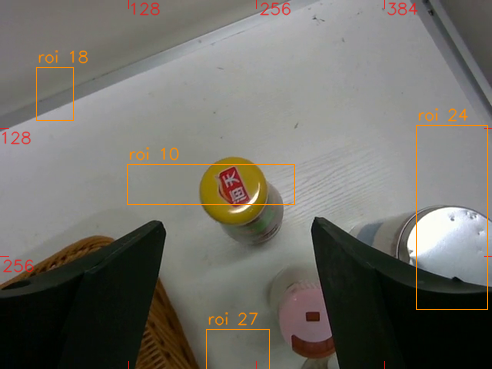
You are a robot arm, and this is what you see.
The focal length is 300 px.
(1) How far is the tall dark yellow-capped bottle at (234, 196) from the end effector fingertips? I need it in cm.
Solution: 2.2
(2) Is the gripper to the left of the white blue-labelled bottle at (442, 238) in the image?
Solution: yes
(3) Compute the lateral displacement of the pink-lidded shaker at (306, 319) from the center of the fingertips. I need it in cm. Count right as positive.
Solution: 4.5
